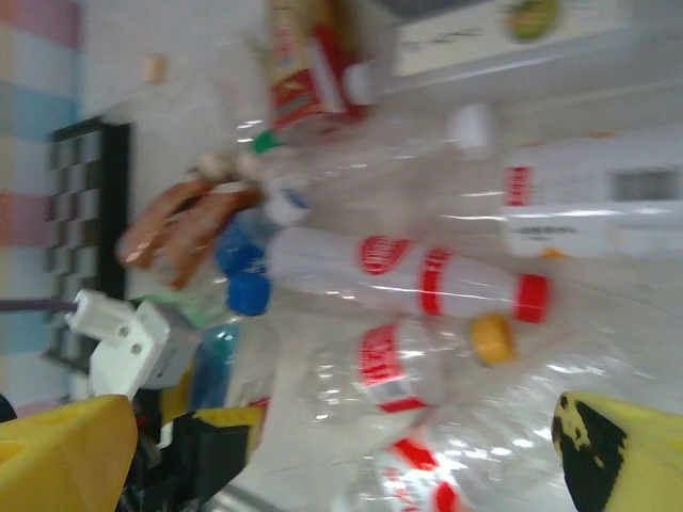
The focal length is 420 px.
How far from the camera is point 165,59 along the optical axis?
537mm

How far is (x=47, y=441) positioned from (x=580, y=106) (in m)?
0.305

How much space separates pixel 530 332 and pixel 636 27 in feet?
0.583

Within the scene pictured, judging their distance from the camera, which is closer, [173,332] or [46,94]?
[173,332]

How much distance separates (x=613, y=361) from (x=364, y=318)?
6.96 inches

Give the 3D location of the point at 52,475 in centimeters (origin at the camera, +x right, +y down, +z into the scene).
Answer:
(-4.7, 3.6, 6.8)

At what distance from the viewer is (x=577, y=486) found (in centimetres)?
8.5

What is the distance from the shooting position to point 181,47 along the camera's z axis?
51.7 cm

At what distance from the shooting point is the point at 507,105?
276 millimetres

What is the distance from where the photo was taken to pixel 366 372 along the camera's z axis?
280 millimetres

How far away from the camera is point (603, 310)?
0.252 meters

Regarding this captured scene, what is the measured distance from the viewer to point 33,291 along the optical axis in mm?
688

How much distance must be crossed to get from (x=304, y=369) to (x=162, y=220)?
21.9 centimetres

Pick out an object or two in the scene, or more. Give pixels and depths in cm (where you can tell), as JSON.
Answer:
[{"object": "red cap", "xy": [531, 299], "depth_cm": 24.9}, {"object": "clear red-labelled bottle", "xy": [395, 368]}]

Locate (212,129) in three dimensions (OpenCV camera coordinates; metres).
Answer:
(-0.141, -0.146, 0.478)

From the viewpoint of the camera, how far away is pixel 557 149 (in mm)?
214

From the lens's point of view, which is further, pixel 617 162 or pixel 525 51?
pixel 525 51

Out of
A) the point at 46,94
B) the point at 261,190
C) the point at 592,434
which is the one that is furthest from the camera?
the point at 46,94
